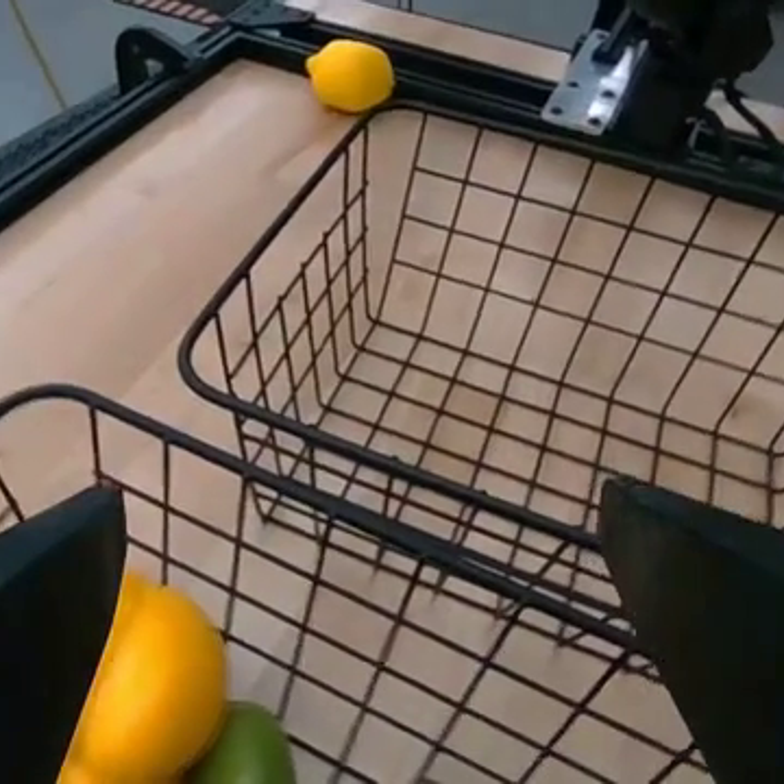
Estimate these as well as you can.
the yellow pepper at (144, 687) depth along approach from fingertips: 8.0 centimetres
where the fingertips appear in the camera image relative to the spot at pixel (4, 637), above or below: above
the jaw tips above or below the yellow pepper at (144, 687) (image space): above
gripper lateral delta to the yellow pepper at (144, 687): left by 5.7 centimetres
